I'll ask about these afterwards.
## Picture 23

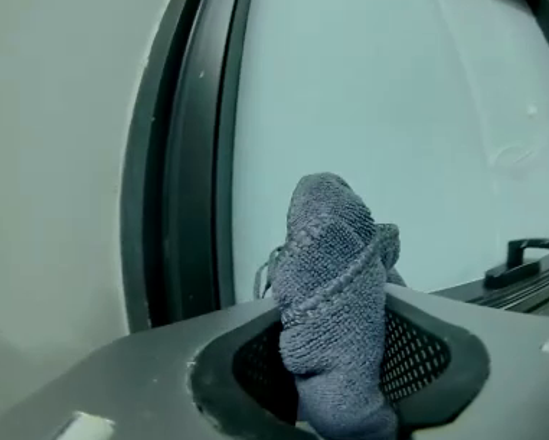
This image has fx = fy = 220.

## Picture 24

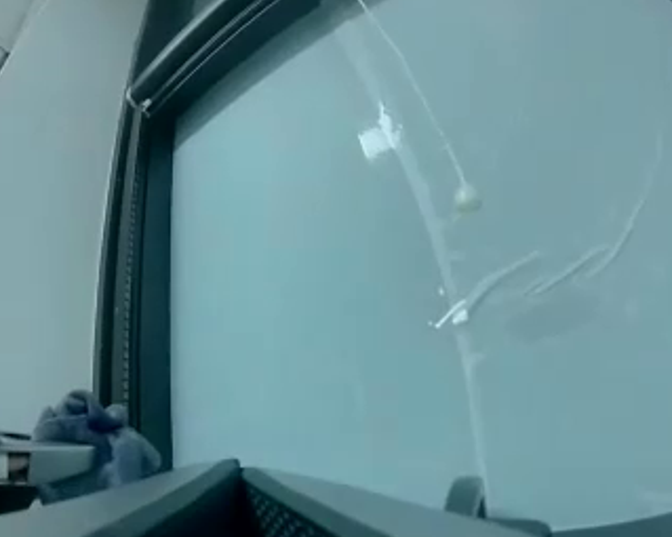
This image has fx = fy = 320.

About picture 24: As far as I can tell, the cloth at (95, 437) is 19.7 centimetres from the camera.
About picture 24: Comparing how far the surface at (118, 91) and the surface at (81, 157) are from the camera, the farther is the surface at (118, 91).
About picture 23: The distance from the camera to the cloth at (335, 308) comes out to 6.9 centimetres.
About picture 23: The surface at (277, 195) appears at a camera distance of 27.7 centimetres.
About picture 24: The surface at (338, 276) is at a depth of 34.0 centimetres.
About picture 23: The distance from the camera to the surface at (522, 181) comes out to 22.2 centimetres.
